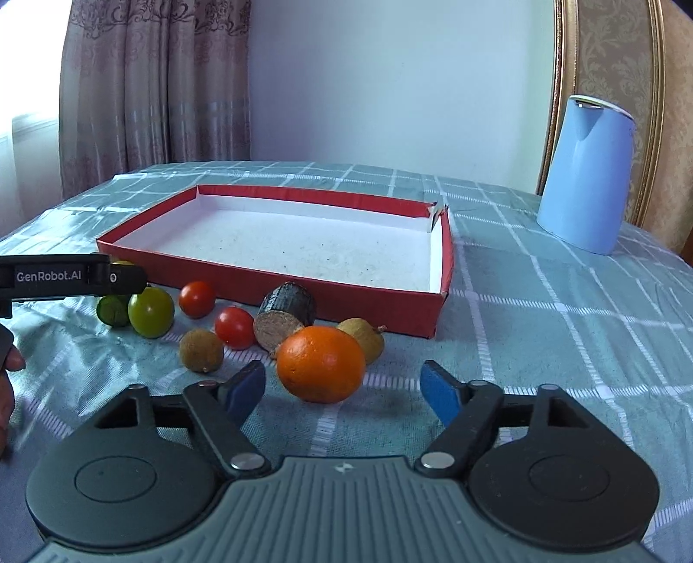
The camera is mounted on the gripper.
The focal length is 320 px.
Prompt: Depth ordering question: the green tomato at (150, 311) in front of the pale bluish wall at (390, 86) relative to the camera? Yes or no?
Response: yes

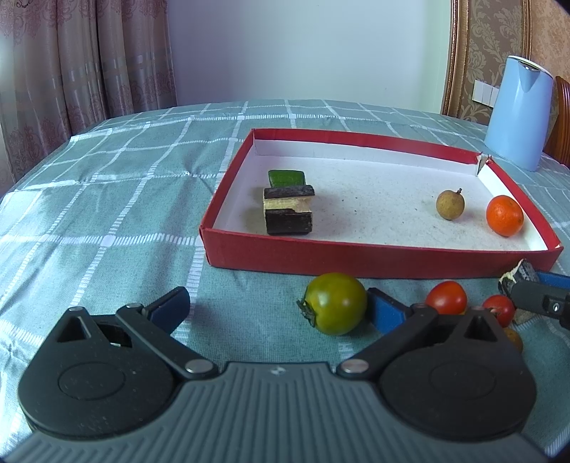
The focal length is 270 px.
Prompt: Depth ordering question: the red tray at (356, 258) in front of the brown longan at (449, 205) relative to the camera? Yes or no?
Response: yes

